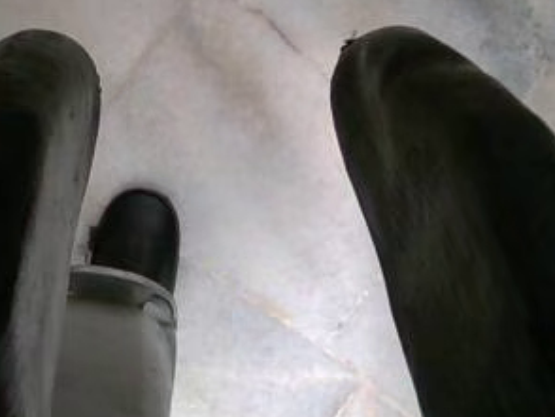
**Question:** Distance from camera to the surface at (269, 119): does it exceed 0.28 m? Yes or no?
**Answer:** yes

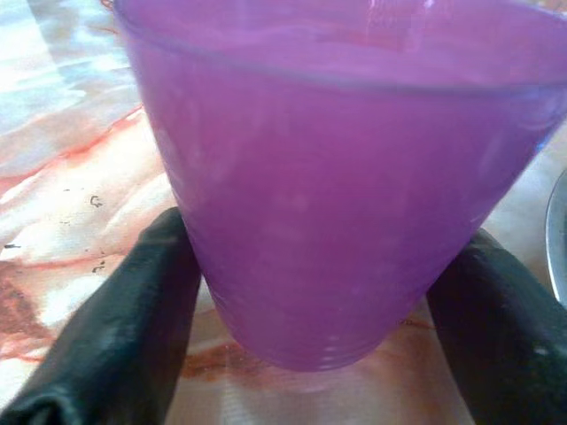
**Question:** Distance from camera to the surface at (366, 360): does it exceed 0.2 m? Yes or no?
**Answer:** no

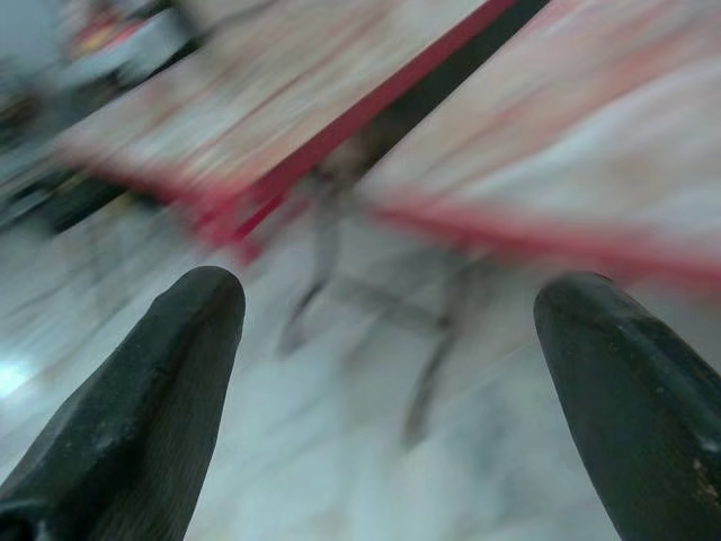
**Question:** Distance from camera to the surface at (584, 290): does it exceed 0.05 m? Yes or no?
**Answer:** yes

